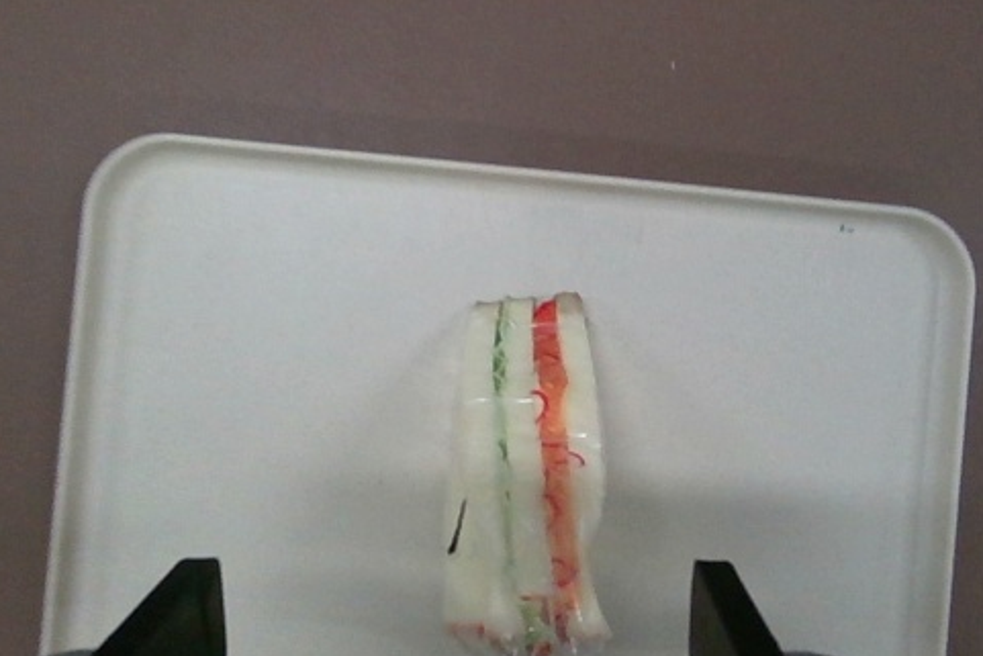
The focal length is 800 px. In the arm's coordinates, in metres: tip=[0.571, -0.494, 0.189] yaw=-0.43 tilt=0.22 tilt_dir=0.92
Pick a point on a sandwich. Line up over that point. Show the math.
Sandwich: pixel (528, 471)
Spot straight below the gripper: (470, 485)
Gap right in the image ~ 0.019 m
Gap up in the image ~ 0.006 m
Image right, in the arm's axes = (cos(yaw), sin(yaw)) = (cos(-0.43), sin(-0.43)) = (0.909, -0.417)
Image up, in the arm's axes = (-sin(yaw), cos(yaw)) = (0.417, 0.909)
Move = gap right * image right + gap up * image up = 0.019 * (0.909, -0.417) + 0.006 * (0.417, 0.909) = (0.020, -0.002) m
New position = tip + move = (0.571, -0.494) + (0.020, -0.002) = (0.591, -0.496) m
Distance to move = sqrt(0.020**2 + (-0.002)**2) = 0.02010 m
Lined up to begin with (within 0.02 m)? 0.02010 >= 0.02, so no
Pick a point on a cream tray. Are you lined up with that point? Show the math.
Cream tray: pixel (252, 348)
Spot straight below the gripper: (470, 485)
Gap right in the image ~ -0.094 m
Gap up in the image ~ 0.048 m
Image right, in the arm's axes = (cos(yaw), sin(yaw)) = (cos(-0.43), sin(-0.43)) = (0.909, -0.417)
Image up, in the arm's axes = (-sin(yaw), cos(yaw)) = (0.417, 0.909)
Move = gap right * image right + gap up * image up = -0.094 * (0.909, -0.417) + 0.048 * (0.417, 0.909) = (-0.065, 0.083) m
New position = tip + move = (0.571, -0.494) + (-0.065, 0.083) = (0.506, -0.411) m
Distance to move = sqrt((-0.065)**2 + 0.083**2) = 0.105 m
Lined up (within 0.02 m)? 0.105 >= 0.02, so no
